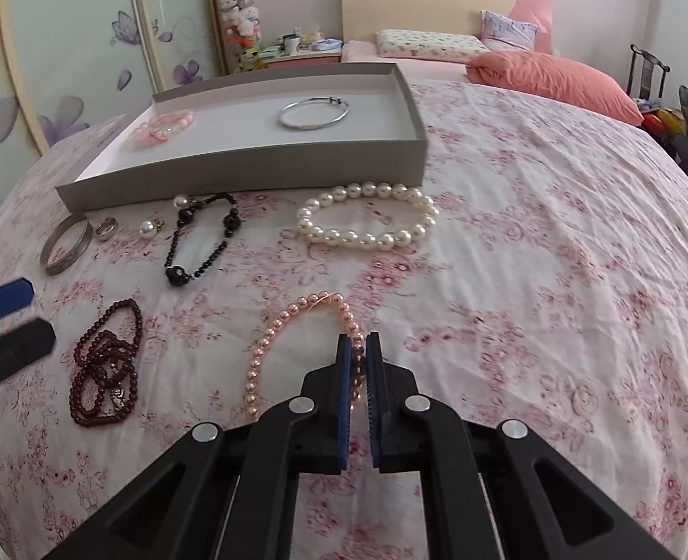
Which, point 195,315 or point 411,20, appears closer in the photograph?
point 195,315

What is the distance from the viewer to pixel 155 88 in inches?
44.38

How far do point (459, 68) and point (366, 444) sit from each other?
170.4cm

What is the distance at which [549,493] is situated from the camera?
0.048 m

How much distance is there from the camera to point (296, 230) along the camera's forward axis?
0.175m

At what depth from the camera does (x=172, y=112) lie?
301 mm

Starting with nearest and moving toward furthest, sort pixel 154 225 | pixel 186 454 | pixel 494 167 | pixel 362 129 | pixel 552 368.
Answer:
1. pixel 186 454
2. pixel 552 368
3. pixel 154 225
4. pixel 494 167
5. pixel 362 129

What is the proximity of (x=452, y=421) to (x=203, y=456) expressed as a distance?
0.061 m

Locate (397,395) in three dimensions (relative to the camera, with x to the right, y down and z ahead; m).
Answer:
(0.015, 0.034, 0.086)

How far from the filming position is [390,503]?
9.1cm

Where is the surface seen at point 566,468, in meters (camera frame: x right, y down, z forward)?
(0.050, 0.045, 0.049)

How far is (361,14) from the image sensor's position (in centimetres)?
144.3

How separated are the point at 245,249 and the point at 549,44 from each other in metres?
2.506

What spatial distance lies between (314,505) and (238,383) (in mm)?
59

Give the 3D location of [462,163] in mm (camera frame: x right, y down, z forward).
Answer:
(89, -87, 212)

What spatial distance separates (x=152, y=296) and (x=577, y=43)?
2860 millimetres

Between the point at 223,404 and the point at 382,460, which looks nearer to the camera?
the point at 382,460

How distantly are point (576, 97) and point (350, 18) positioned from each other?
1478mm

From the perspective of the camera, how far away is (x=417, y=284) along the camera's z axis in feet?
0.486

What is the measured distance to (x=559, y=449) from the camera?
9.2 centimetres

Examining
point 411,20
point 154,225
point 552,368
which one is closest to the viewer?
point 552,368

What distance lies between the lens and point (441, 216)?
0.176 meters

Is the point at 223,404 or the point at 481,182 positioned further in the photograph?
the point at 481,182
